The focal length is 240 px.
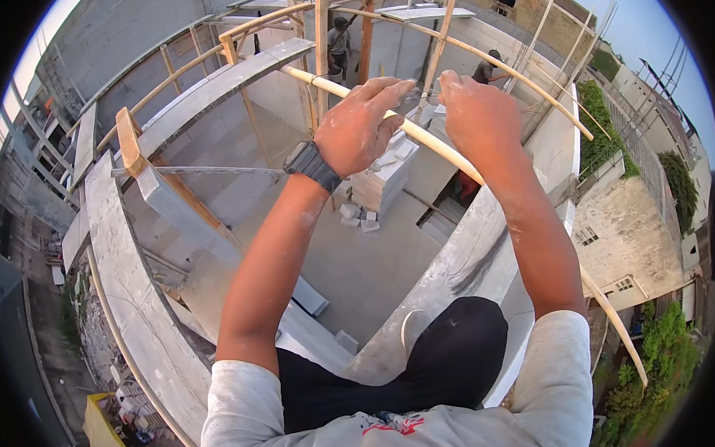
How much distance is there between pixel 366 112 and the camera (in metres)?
0.250

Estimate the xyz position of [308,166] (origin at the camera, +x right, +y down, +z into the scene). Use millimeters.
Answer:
(-52, -61, 252)

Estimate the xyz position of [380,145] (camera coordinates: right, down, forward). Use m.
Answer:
(0.028, -0.095, 0.285)

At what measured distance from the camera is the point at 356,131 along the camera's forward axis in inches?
10.02

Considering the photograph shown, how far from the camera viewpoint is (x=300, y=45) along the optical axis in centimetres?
136.3

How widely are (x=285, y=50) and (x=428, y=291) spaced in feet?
5.677

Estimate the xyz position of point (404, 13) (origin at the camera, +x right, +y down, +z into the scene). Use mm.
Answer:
(502, -2205, 1792)

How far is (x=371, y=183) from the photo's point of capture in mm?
2224

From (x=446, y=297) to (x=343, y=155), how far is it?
65.6 cm

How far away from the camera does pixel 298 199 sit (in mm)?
265

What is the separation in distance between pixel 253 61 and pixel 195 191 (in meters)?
1.249

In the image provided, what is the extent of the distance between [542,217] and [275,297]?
0.327m

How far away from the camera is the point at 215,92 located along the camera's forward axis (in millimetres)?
1141

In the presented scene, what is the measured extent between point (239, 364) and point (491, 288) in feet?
2.652

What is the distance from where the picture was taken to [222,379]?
20.8cm

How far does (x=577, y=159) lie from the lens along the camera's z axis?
47.84 inches

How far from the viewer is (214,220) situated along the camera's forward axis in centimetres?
235.6
